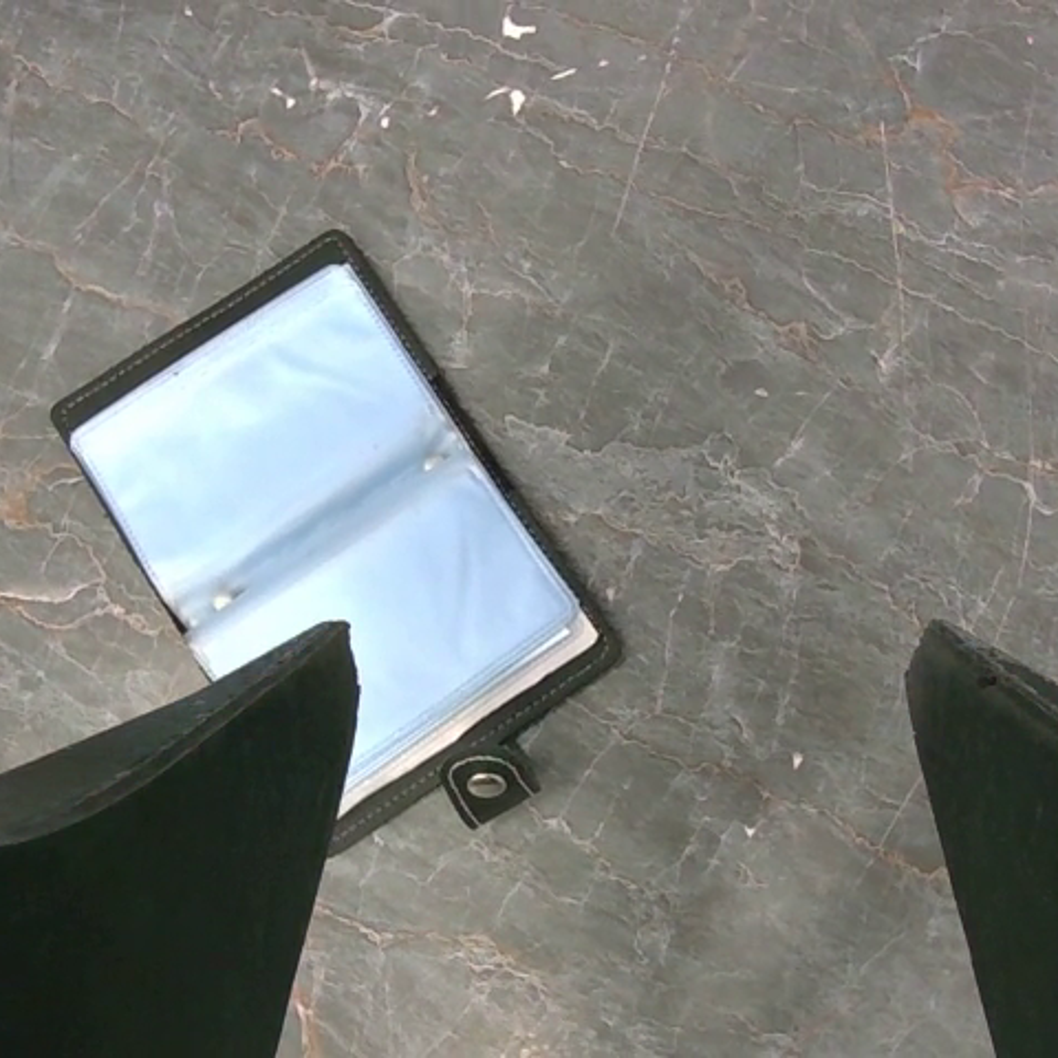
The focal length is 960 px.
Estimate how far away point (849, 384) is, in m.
0.290
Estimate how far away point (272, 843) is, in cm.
11.4
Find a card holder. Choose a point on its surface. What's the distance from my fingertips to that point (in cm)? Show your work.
Where the fingertips would meet: at (631, 639), depth ≈ 15.0 cm
Card holder: at (311, 501), depth ≈ 27.7 cm
Ahead = object depth - fingertip depth = 27.7 - 15.0 = 12.7 cm
Right of the fingertips ≈ -9.4 cm
Down from the fingertips ≈ -2.6 cm
Total distance = √(ahead² + right² + down²) = √(12.7² + (-9.4)² + (-2.6)²) = 16.0 cm
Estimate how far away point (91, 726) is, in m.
0.275
